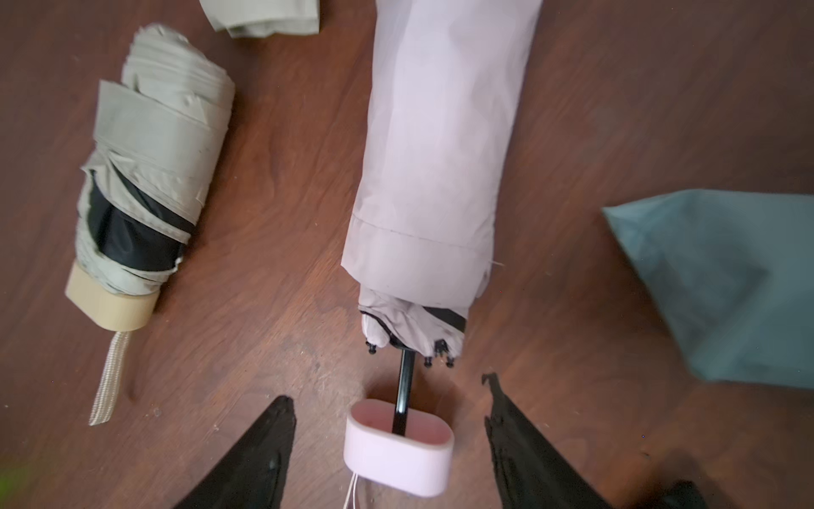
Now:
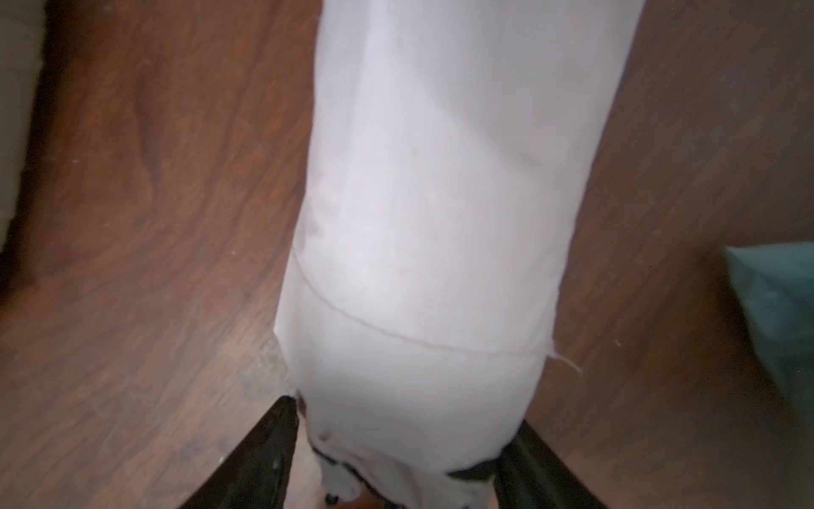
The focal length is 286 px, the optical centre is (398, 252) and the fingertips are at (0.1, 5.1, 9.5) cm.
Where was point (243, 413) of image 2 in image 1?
[317, 321]
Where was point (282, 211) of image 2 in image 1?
[343, 199]
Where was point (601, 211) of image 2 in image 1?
[530, 192]
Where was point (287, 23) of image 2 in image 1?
[350, 100]
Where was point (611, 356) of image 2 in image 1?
[545, 282]
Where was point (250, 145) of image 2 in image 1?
[328, 164]
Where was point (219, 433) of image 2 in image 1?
[302, 334]
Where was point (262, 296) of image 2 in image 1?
[331, 248]
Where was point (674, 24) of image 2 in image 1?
[564, 84]
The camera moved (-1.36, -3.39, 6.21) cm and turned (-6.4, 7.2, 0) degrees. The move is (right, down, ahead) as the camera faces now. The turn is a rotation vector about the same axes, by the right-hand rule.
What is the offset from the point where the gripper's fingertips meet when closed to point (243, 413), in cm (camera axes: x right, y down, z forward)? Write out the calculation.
Same point in image 1: (317, 321)
Lens distortion: small
Without the rotation = (317, 321) rotated by (6.4, -7.2, 0) degrees = (279, 290)
Disparity in y = 290 - 413 = -123 px
Pixels from centre = 290 - 252 = 38 px
Depth = (focal length · move down - pixels from centre · move ahead) / disparity = (286 · (-3.39) - 38 · 6.21) / (-123) = (-969.54 - 235.98) / (-123) = -1205.52 / (-123) = 9.8 cm
Right of the camera ≈ -5.3 cm
Down from the camera ≈ 5.2 cm
From the fingertips = (right, down, depth) - fingertips = (-5.3, 5.2, 9.8) - (0.1, 5.1, 9.5) = (-5.4, 0.1, 0.3) cm
Between the fingers? no
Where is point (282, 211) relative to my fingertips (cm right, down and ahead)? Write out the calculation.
Same point in image 1: (343, 199)
Lens distortion: small
Without the rotation = (343, 199) rotated by (6.4, -7.2, 0) degrees = (302, 163)
Disparity in y = 163 - 211 = -48 px
Pixels from centre = 163 - 252 = -89 px
Depth = (focal length · move down - pixels from centre · move ahead) / disparity = (286 · (-3.39) - (-89) · 6.21) / (-48) = (-969.54 - (-552.69)) / (-48) = -416.85 / (-48) = 8.7 cm
Right of the camera = (x - centre x) · depth / focal length = (282 - 398) · 8.7 / 286 = -3.5 cm
Down from the camera = (y - centre y) · depth / focal length = (211 - 252) · 8.7 / 286 = -1.2 cm
From the fingertips = (right, down, depth) - fingertips = (-3.5, -1.2, 8.7) - (0.1, 5.1, 9.5) = (-3.6, -6.3, -0.8) cm
Between the fingers? no
